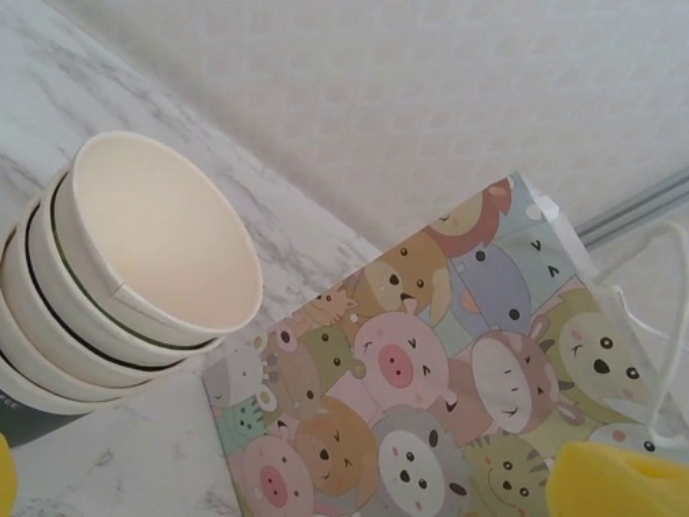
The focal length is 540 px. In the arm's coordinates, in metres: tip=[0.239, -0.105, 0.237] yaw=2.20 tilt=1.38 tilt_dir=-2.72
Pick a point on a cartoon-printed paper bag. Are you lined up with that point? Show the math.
Cartoon-printed paper bag: pixel (395, 420)
Spot straight below the gripper: below the image
Offset right in the image ≈ 0.185 m
Offset up in the image ≈ 0.128 m
Image right, in the arm's axes = (cos(yaw), sin(yaw)) = (cos(2.20), sin(2.20)) = (-0.589, 0.808)
Image up, in the arm's axes = (-sin(yaw), cos(yaw)) = (-0.808, -0.589)
Move = offset right × image right + offset up × image up = 0.185 × (-0.589, 0.808) + 0.128 × (-0.808, -0.589) = (-0.212, 0.074) m
Goal = tip + move = (0.239, -0.105) + (-0.212, 0.074) = (0.027, -0.031) m
Distance to move = √((-0.212)² + 0.074²) = 0.225 m
Lined up (within 0.02 m)? 0.225 ≥ 0.02, so no
